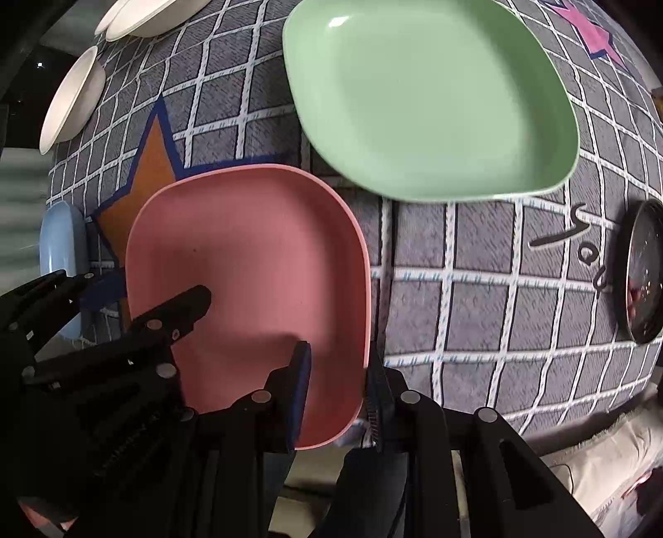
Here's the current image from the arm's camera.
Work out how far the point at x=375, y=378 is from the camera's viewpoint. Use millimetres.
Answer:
93 millimetres
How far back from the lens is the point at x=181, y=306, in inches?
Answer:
4.4 inches
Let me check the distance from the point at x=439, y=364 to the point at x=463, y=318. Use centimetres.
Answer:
3.7 centimetres
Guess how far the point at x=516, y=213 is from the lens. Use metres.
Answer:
0.134 metres
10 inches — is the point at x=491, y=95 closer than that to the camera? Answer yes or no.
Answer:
yes
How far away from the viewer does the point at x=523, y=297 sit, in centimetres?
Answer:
14.3 centimetres
